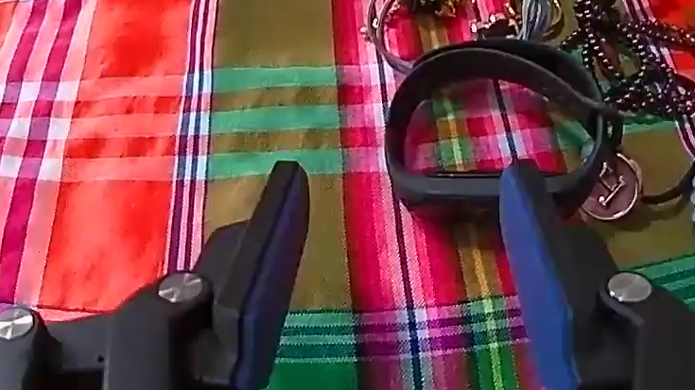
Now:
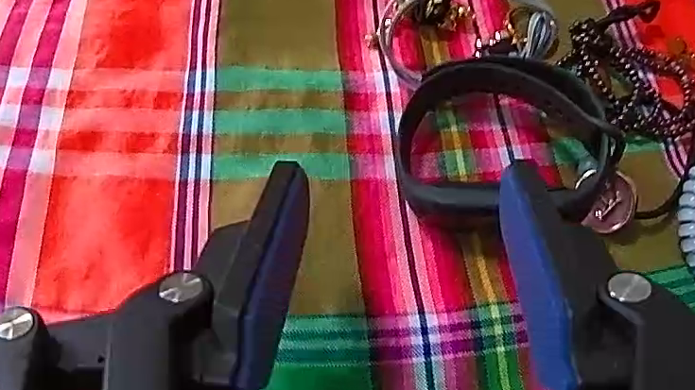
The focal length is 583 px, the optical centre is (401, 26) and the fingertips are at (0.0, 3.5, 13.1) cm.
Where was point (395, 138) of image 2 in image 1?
[387, 129]
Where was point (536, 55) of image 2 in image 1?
[534, 36]
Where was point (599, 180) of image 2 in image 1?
[594, 165]
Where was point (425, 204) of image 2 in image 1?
[416, 196]
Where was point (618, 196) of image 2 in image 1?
[622, 181]
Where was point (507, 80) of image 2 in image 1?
[502, 64]
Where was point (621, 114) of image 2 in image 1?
[628, 93]
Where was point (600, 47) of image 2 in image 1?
[606, 23]
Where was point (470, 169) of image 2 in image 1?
[467, 158]
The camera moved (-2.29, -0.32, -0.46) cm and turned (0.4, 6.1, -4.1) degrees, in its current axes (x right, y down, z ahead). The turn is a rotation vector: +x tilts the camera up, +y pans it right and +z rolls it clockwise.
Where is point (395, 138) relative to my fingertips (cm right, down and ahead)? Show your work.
Match in image 1: (387, 129)
Lens distortion: small
Corrected for the turn = (387, 129) rotated by (-0.4, -6.1, 4.1) degrees = (317, 131)
Shift in x = 317 - 395 = -78 px
Pixels from centre = 317 - 401 = -84 px
Depth = (focal length * move right - pixels from centre * move ahead) / shift = (583 * (-2.29) - (-84) * (-0.46)) / (-78) = (-1335.07 - 38.64) / (-78) = -1373.71 / (-78) = 17.6 cm
Right of the camera = (x - centre x) * depth / focal length = (395 - 401) * 17.6 / 583 = -0.2 cm
Down from the camera = (y - centre y) * depth / focal length = (138 - 26) * 17.6 / 583 = 3.4 cm
Offset = (right, down, depth) - fingertips = (-0.2, 3.4, 17.6) - (0.0, 3.5, 13.1) = (-0.2, -0.1, 4.5) cm
Between the fingers? no
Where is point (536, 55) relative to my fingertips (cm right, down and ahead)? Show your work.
Match in image 1: (534, 36)
Lens distortion: small
Corrected for the turn = (534, 36) rotated by (-0.4, -6.1, 4.1) degrees = (469, 47)
Shift in x = 469 - 536 = -67 px
Pixels from centre = 469 - 401 = 68 px
Depth = (focal length * move right - pixels from centre * move ahead) / shift = (583 * (-2.29) - 68 * (-0.46)) / (-67) = (-1335.07 - (-31.28)) / (-67) = -1303.79 / (-67) = 19.5 cm
Right of the camera = (x - centre x) * depth / focal length = (536 - 401) * 19.5 / 583 = 4.5 cm
Down from the camera = (y - centre y) * depth / focal length = (55 - 26) * 19.5 / 583 = 1.0 cm
Offset = (right, down, depth) - fingertips = (4.5, 1.0, 19.5) - (0.0, 3.5, 13.1) = (4.5, -2.5, 6.4) cm
Between the fingers? no
